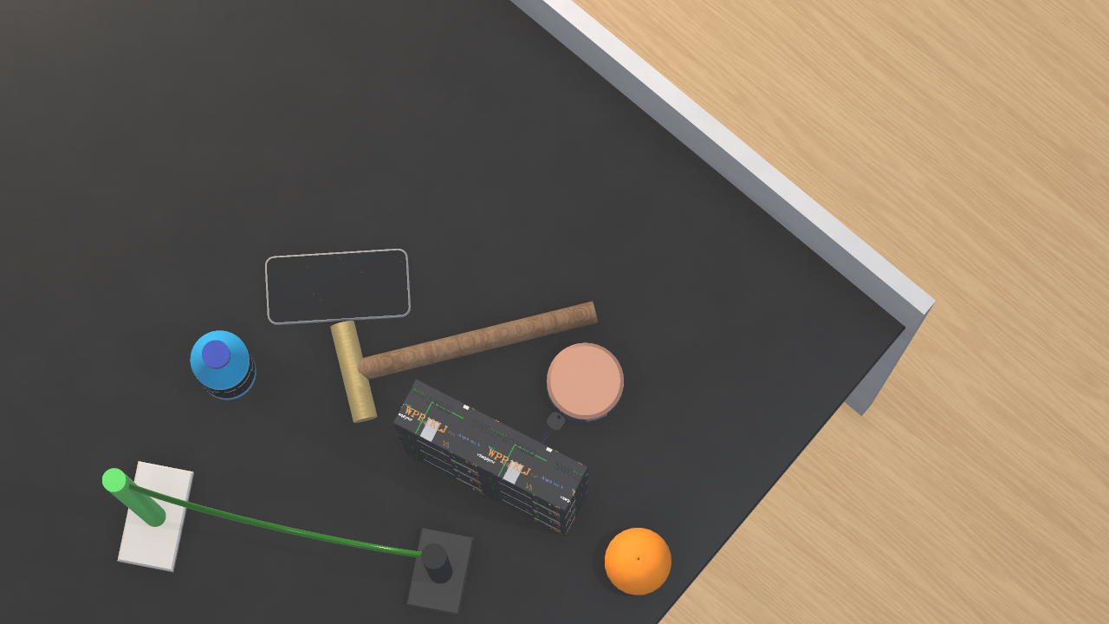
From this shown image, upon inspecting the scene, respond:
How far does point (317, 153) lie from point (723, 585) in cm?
102.7

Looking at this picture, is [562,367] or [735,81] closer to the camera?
[562,367]

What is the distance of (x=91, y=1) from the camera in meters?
4.51

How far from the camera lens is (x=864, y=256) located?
170.16 inches

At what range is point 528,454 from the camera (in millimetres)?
4134

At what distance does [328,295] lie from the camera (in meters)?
4.46

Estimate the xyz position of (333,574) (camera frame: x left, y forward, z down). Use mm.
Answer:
(243, 4422, 289)

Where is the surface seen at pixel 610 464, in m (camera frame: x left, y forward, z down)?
(-0.062, 4.438, 0.168)

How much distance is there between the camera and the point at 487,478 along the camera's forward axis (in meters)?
4.22

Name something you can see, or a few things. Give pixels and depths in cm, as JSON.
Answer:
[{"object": "can", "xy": [585, 382], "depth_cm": 441.5}, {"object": "hammer", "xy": [440, 350], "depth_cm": 443.1}]

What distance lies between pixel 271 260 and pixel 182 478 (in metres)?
0.26

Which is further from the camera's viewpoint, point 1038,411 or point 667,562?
point 1038,411

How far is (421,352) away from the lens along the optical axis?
4.43 m

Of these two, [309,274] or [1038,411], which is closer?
[309,274]

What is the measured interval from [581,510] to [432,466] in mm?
172

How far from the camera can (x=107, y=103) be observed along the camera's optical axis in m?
4.50

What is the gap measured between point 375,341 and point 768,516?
94.0 cm

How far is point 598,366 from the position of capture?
4.42 metres
